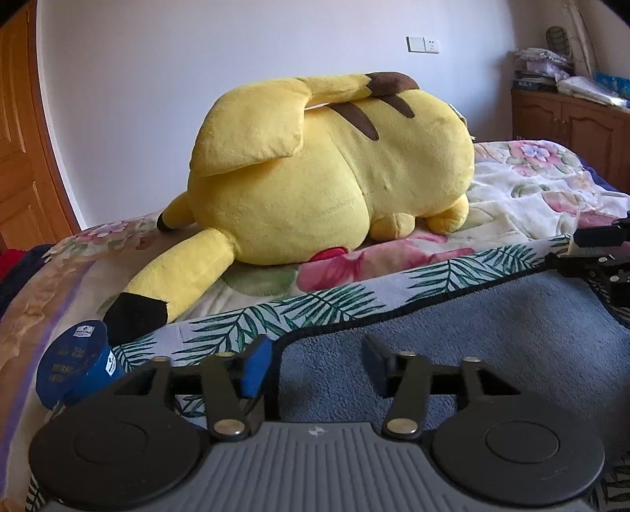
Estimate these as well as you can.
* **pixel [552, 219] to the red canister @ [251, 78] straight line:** not in frame
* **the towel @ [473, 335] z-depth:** 17.7 cm
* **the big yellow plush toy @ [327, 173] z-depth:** 29.4 cm
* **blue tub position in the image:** [75, 362]
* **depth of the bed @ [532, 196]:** 40.2 cm
